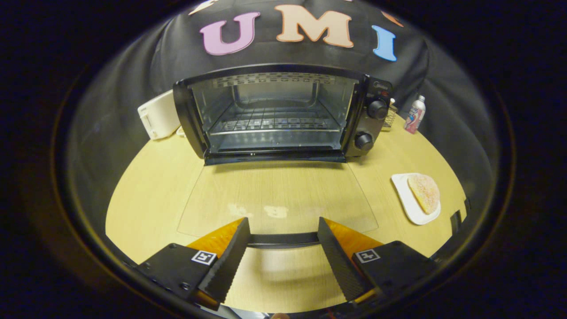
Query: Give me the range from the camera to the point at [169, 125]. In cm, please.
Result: About 35.2 centimeters from the camera.
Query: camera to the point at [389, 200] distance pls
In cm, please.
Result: The depth is 21.5 centimeters.
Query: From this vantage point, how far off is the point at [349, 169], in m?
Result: 0.269 meters from the camera.
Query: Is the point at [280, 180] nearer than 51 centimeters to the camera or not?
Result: yes
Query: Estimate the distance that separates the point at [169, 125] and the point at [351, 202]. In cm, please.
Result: About 56.3 centimeters.
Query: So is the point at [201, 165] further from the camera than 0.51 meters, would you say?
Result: no
